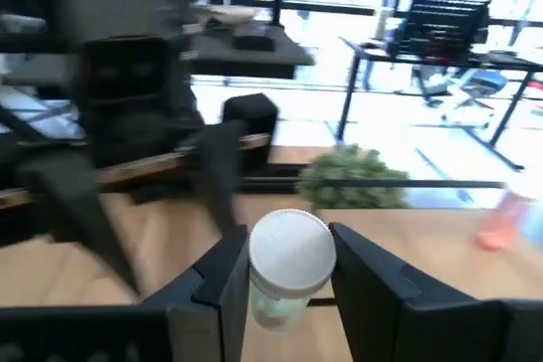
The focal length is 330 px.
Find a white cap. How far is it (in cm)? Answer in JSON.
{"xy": [291, 237], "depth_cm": 9.5}
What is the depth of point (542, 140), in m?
2.893
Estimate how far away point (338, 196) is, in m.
0.418
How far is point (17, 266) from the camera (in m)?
0.406
